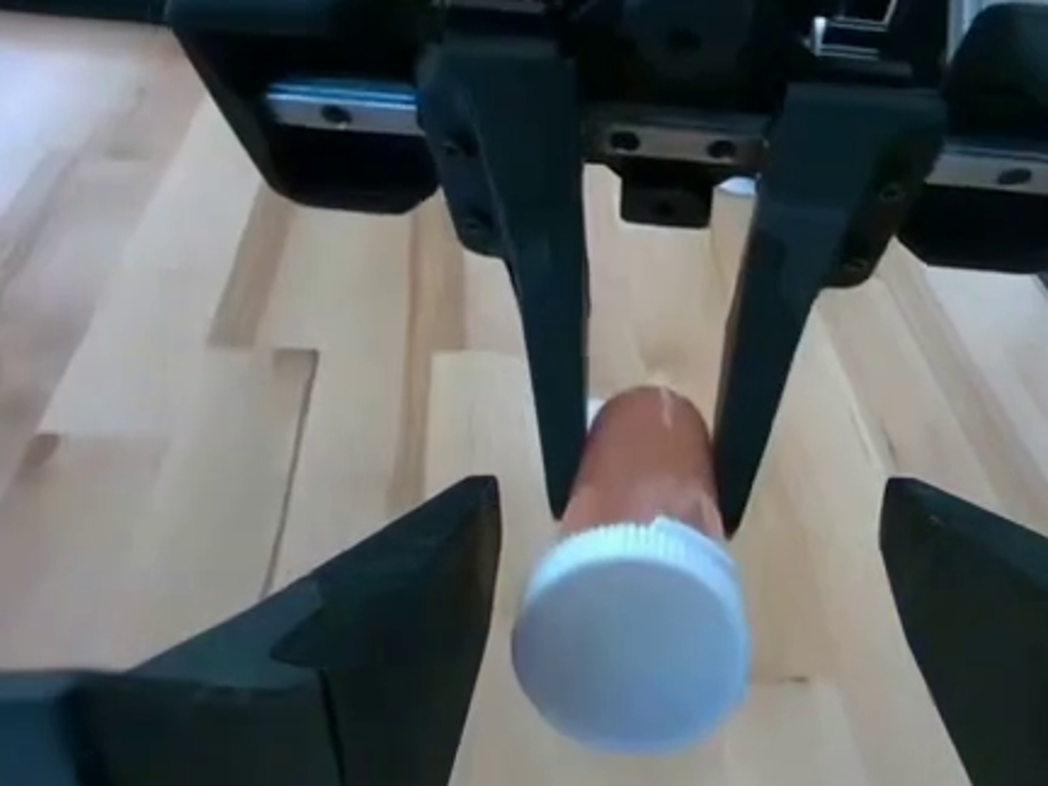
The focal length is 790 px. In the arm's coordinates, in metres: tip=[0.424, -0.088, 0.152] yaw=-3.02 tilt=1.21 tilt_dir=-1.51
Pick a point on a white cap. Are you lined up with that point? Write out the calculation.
White cap: pixel (629, 629)
Spot straight below the gripper: (695, 510)
Gap right in the image ≈ -0.011 m
Gap up in the image ≈ -0.026 m
Image right, in the arm's axes = (cos(yaw), sin(yaw)) = (cos(-3.02), sin(-3.02)) = (-0.993, -0.121)
Image up, in the arm's axes = (-sin(yaw), cos(yaw)) = (0.121, -0.993)
Move = gap right × image right + gap up × image up = -0.011 × (-0.993, -0.121) + (-0.026) × (0.121, -0.993) = (0.008, 0.027) m
Target = tip + move = (0.424, -0.088) + (0.008, 0.027) = (0.432, -0.061) m
Length of the move = √(0.008² + 0.027²) = 0.028 m
Lined up (within 0.02 m)? 0.028 ≥ 0.02, so no
